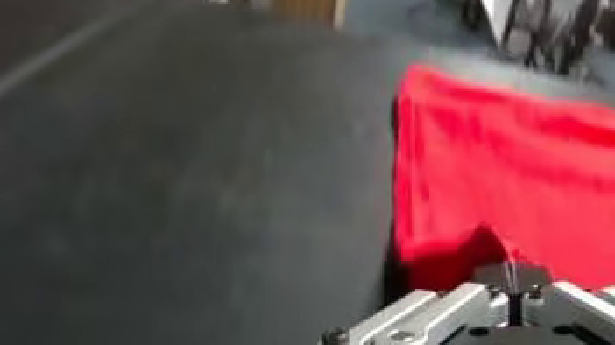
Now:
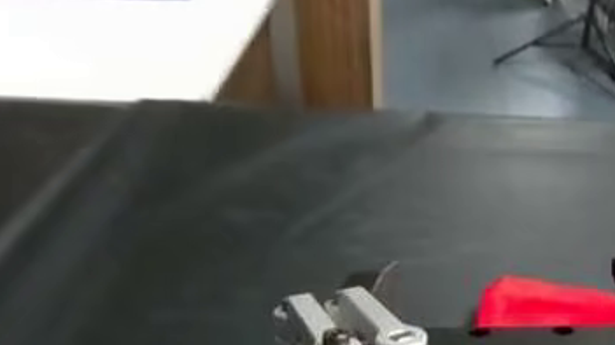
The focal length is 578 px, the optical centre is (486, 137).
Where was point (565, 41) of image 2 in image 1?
hidden
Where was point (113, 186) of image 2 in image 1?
[151, 24]
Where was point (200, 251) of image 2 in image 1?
[212, 63]
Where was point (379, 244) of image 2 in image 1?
[328, 83]
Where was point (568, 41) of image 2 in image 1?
hidden
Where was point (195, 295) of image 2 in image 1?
[209, 79]
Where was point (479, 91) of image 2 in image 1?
hidden
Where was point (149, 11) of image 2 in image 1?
out of view
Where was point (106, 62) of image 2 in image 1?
out of view
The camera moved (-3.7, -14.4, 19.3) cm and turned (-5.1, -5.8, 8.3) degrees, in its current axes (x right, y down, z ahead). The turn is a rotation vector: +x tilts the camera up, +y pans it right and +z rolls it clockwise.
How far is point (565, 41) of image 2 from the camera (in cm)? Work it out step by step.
Same point in image 1: hidden, so can't triangulate
Estimated depth ≈ 265.3 cm
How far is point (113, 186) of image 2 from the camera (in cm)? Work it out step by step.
Same point in image 1: (151, 24)
Lens distortion: small
Corrected for the turn = (151, 24) rotated by (5.1, 5.8, -8.3) degrees = (204, 21)
Parallax in y = 21 - 186 = -165 px
Pixels from centre = 21 - 137 = -116 px
Depth = (focal length · move down - pixels from centre · move ahead) / parallax = (578 · (-14.4) - (-116) · 19.3) / (-165) = (-8323.2 - (-2238.8)) / (-165) = -6084.4 / (-165) = 36.9 cm
